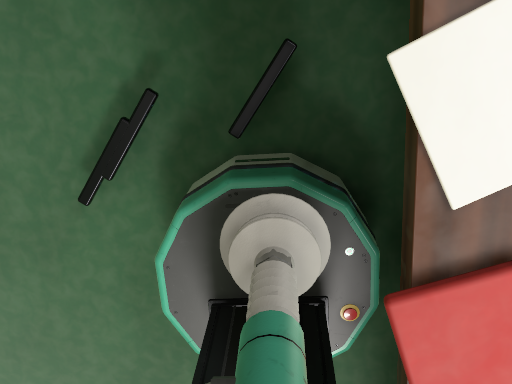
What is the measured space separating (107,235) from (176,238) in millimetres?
382

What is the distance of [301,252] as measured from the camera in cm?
17.2

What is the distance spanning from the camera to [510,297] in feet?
1.66

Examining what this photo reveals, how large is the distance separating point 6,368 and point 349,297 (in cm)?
120.2

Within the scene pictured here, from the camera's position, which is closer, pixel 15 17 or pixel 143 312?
pixel 15 17

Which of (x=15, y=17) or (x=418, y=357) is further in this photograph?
(x=15, y=17)

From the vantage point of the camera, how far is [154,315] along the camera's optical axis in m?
1.47

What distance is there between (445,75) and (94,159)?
1.08 meters

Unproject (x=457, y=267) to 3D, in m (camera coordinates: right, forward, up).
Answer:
(0.226, 0.523, -0.085)

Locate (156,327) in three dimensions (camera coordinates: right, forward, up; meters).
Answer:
(-0.317, 1.485, -0.431)

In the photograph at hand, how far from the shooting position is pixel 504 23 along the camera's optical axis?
1.427 ft

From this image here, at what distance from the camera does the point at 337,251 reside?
109.3 cm

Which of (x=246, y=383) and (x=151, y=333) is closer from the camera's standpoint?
(x=246, y=383)

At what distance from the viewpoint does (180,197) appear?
1.34 meters

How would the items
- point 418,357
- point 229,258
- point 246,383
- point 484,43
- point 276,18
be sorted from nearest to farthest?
point 246,383 → point 229,258 → point 484,43 → point 418,357 → point 276,18

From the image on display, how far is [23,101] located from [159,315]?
0.74 meters

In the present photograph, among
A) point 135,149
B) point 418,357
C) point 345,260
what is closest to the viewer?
point 418,357

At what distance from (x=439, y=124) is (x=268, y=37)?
80.4 centimetres

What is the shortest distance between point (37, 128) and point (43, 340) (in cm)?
70.6

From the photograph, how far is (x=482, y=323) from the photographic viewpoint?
0.52m

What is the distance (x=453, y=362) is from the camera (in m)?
0.54

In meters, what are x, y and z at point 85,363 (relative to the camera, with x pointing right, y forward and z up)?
(-0.565, 1.546, -0.568)

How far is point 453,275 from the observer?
1.727 feet
